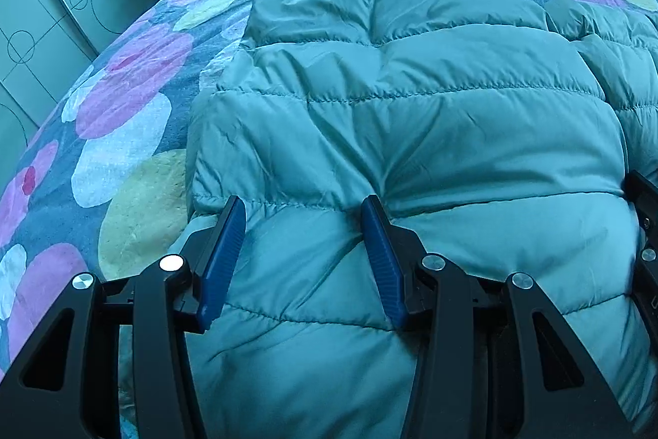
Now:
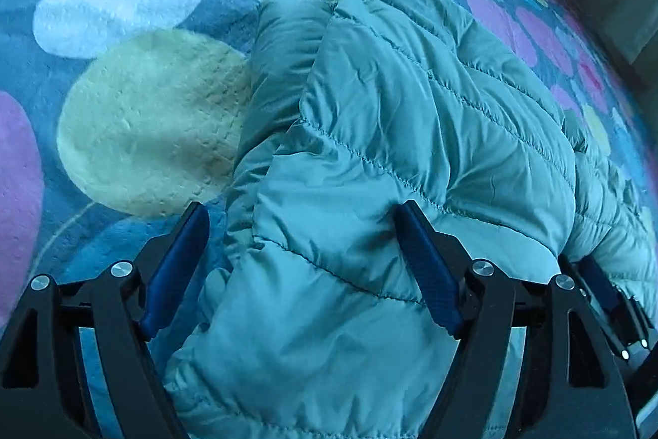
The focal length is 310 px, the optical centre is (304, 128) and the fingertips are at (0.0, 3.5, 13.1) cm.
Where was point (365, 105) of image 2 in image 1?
[242, 160]
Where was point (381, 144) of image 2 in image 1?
[272, 186]
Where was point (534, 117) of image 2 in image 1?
[478, 44]
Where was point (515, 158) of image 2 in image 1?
[440, 121]
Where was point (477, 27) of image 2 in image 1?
out of view
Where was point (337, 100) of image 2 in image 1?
[215, 169]
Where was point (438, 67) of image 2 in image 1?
[312, 86]
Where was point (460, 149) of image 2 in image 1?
[360, 154]
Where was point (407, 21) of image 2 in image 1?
[280, 53]
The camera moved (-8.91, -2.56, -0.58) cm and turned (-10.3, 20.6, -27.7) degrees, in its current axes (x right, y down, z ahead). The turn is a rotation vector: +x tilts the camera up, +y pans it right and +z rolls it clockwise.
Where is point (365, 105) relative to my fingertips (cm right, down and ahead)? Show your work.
Same point in image 1: (242, 160)
Lens distortion: small
Corrected for the turn = (242, 160) rotated by (10.3, -20.6, 27.7) degrees = (119, 39)
Parallax in x = 119 - 365 = -246 px
Pixels from centre = 119 - 304 = -185 px
Depth = (focal length × move right - pixels from centre × move ahead) / parallax = (310 × (-8.91) - (-185) × (-0.58)) / (-246) = (-2762.1 - 107.3) / (-246) = -2869.4 / (-246) = 11.7 cm
Right of the camera = (x - centre x) × depth / focal length = (365 - 304) × 11.7 / 310 = 2.3 cm
Down from the camera = (y - centre y) × depth / focal length = (105 - 128) × 11.7 / 310 = -0.9 cm
Offset = (right, down, depth) - fingertips = (2.3, -0.9, 11.7) - (0.0, 3.5, 13.1) = (2.3, -4.4, -1.4) cm
Between the fingers? no
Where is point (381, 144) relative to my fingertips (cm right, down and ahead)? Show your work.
Same point in image 1: (272, 186)
Lens distortion: small
Corrected for the turn = (272, 186) rotated by (10.3, -20.6, 27.7) degrees = (142, 82)
Parallax in x = 142 - 381 = -239 px
Pixels from centre = 142 - 304 = -162 px
Depth = (focal length × move right - pixels from centre × move ahead) / parallax = (310 × (-8.91) - (-162) × (-0.58)) / (-239) = (-2762.1 - 93.96) / (-239) = -2856.06 / (-239) = 12.0 cm
Right of the camera = (x - centre x) × depth / focal length = (381 - 304) × 12.0 / 310 = 3.0 cm
Down from the camera = (y - centre y) × depth / focal length = (144 - 128) × 12.0 / 310 = 0.6 cm
Offset = (right, down, depth) - fingertips = (3.0, 0.6, 12.0) - (0.0, 3.5, 13.1) = (3.0, -2.9, -1.1) cm
Between the fingers? no
